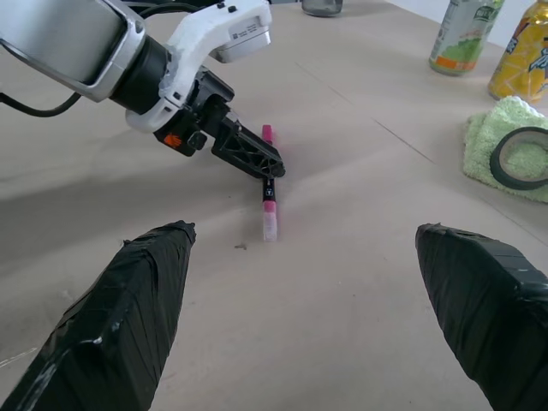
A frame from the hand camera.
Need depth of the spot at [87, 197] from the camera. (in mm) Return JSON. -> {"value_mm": 260}
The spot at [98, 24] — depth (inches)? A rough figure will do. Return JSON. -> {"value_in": 7}
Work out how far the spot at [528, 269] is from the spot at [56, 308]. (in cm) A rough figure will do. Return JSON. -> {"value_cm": 23}
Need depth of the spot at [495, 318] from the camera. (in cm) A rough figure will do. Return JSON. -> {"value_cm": 7}
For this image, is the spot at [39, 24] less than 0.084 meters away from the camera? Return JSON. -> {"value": false}
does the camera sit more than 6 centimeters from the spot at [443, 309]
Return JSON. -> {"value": true}
